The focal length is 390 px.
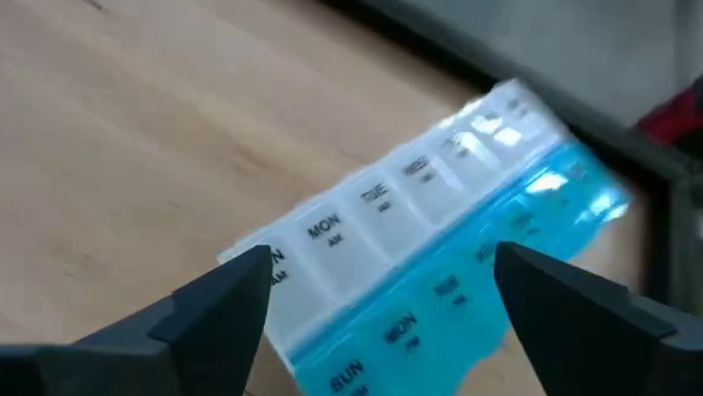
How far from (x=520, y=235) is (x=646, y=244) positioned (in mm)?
132

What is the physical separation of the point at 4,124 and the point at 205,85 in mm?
88

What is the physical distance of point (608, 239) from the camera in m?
0.233

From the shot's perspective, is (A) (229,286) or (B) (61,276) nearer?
(A) (229,286)

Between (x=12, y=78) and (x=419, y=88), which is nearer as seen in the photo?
(x=12, y=78)

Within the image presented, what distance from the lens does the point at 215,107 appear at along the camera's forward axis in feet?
0.661

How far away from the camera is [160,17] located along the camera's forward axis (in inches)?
8.50

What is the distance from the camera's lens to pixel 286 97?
0.708 ft

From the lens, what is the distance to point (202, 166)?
0.186 meters

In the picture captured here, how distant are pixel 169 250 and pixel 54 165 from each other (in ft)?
0.209

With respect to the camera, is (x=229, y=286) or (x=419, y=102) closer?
(x=229, y=286)

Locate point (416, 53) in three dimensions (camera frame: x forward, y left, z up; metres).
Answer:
(0.257, -0.043, 0.096)

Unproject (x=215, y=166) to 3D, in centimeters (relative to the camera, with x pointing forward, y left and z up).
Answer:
(18.8, 6.6, 1.5)

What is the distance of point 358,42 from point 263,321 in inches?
7.94

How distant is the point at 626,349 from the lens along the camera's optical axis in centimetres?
6.3

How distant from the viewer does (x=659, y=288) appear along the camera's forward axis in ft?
0.710

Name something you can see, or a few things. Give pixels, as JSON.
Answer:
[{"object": "blue-and-white weekly pill organizer", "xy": [433, 255]}]

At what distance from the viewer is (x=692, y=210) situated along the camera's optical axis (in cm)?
23.8
